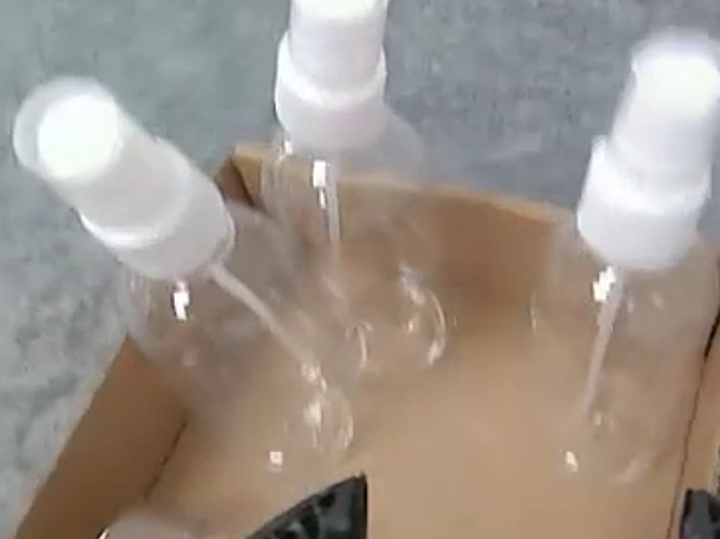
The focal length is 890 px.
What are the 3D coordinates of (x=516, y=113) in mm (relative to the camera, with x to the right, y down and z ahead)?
(61, -61, 347)

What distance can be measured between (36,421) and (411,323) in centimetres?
12.8

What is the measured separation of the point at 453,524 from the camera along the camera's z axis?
0.259 meters

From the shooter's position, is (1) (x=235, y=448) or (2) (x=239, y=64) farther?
(2) (x=239, y=64)

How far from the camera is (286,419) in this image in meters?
0.288

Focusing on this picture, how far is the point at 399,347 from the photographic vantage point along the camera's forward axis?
29.2cm

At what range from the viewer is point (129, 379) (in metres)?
0.267

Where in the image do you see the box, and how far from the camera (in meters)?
(100,466), 0.263 meters

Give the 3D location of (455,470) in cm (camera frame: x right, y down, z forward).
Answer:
(2.9, 6.1, 26.8)

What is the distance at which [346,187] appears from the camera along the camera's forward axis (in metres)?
0.220

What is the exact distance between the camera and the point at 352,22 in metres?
0.169

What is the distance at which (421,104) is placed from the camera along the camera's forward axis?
0.362 m

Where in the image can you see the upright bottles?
[199, 288]

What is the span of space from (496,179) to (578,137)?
3.6 cm

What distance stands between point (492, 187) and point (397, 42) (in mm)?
87

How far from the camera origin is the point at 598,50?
35.8 centimetres

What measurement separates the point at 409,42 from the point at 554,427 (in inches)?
7.22

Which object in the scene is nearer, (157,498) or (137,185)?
(137,185)

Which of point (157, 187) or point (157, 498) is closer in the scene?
point (157, 187)
